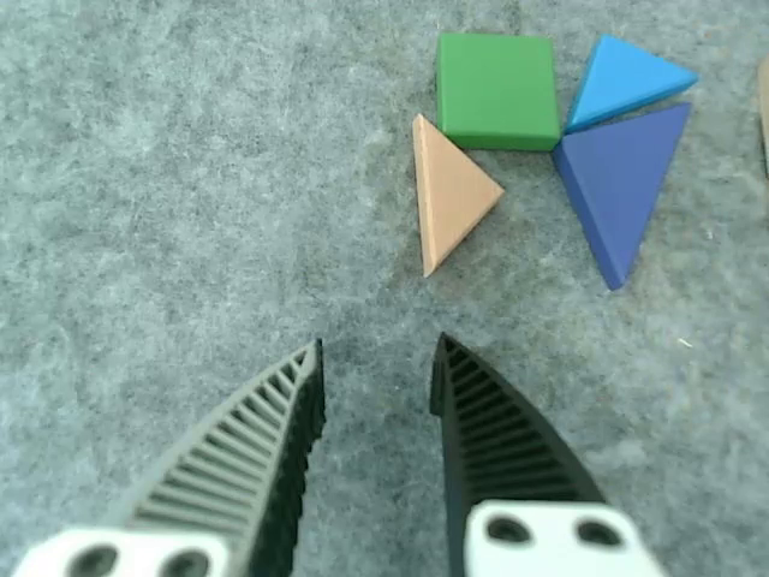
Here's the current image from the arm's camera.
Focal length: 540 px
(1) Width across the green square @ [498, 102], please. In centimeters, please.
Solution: roughly 3.6 cm
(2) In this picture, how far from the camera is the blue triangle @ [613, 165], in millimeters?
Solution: roughly 162 mm
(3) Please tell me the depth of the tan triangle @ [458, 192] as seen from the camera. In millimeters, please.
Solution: roughly 153 mm
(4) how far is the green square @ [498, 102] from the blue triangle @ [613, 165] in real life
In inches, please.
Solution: roughly 1.5 in
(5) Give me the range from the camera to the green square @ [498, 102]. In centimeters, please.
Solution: roughly 16.1 cm
